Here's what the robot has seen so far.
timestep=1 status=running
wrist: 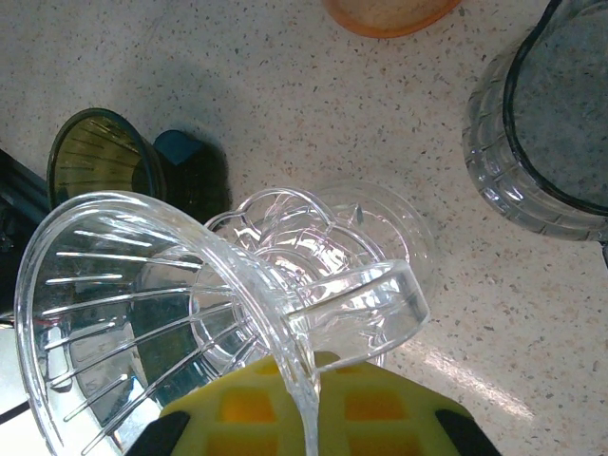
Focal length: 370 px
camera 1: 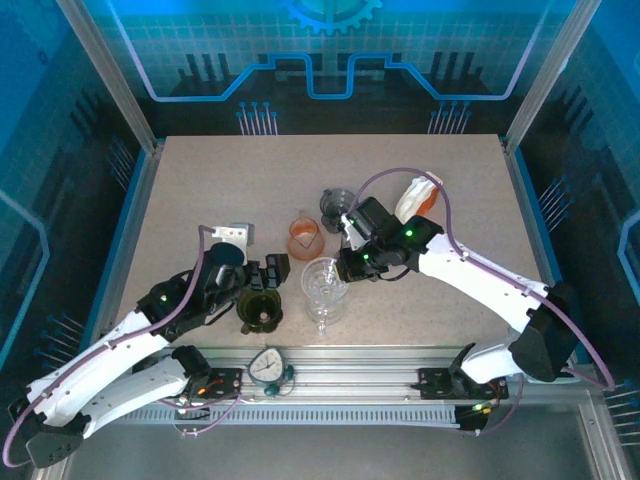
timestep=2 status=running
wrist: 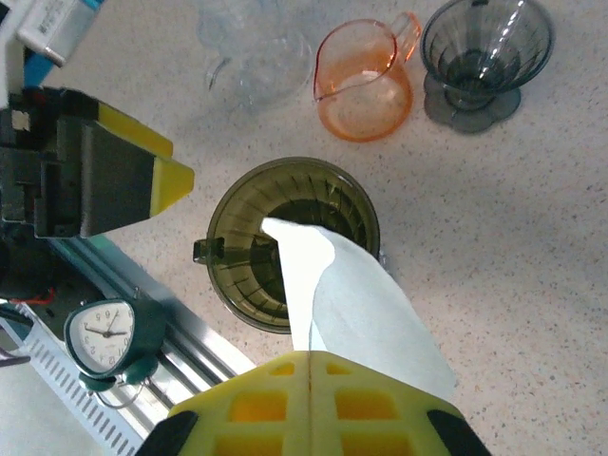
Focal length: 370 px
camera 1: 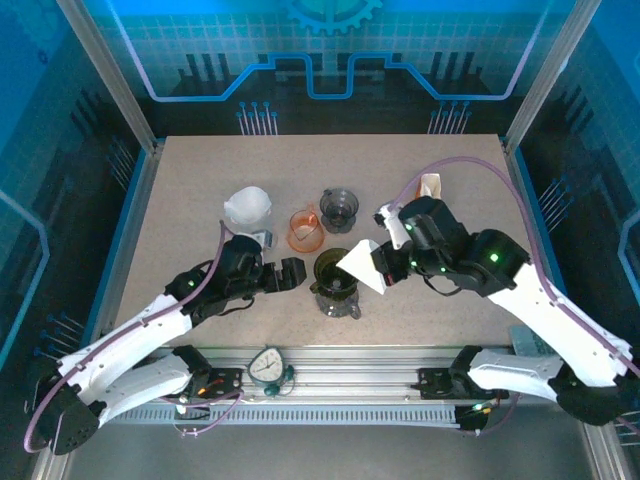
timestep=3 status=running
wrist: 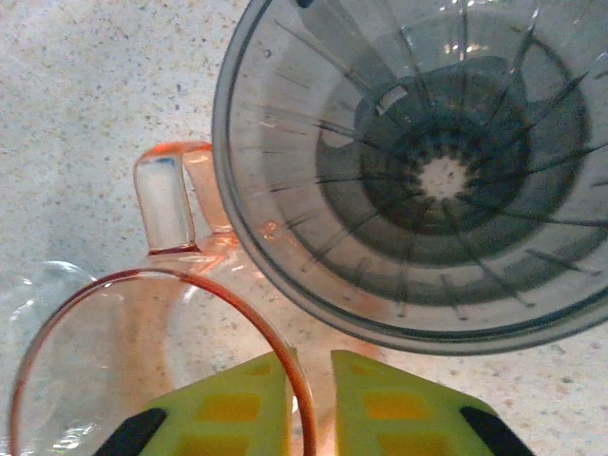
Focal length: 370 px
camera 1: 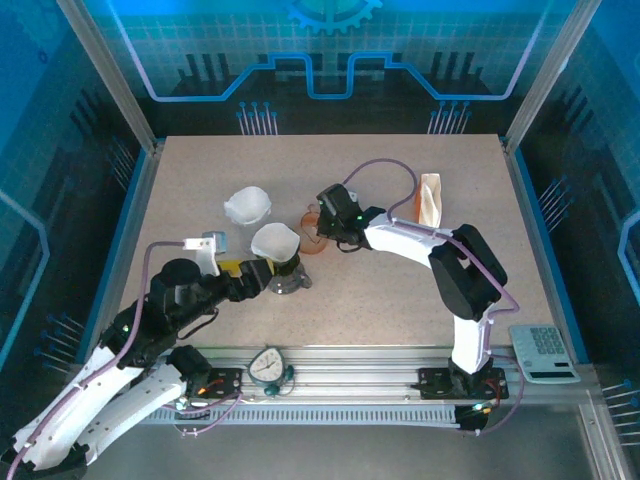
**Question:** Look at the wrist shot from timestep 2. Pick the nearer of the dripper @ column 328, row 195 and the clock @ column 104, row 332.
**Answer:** dripper

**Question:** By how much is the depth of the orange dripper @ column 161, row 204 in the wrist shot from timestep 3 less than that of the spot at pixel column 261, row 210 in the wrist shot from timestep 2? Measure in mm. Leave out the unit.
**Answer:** 141

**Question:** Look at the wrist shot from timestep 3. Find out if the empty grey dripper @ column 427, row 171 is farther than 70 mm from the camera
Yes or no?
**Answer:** Yes.

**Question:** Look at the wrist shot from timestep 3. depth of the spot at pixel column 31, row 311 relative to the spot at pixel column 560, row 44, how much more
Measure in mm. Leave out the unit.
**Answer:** 156

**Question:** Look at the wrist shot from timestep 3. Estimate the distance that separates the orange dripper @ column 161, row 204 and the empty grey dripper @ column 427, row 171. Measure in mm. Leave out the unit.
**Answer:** 104

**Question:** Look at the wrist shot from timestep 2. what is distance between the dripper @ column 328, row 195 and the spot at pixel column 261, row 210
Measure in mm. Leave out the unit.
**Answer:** 47

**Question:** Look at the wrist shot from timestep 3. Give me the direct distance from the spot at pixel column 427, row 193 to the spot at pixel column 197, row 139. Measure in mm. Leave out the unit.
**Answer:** 126

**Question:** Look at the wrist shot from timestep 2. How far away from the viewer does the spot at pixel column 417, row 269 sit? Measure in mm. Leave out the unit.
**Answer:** 361

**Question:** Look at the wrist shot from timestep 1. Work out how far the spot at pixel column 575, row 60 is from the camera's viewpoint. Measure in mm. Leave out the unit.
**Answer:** 190

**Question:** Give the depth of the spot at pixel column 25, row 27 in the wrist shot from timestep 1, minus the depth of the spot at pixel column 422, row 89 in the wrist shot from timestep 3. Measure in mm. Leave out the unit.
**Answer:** 261

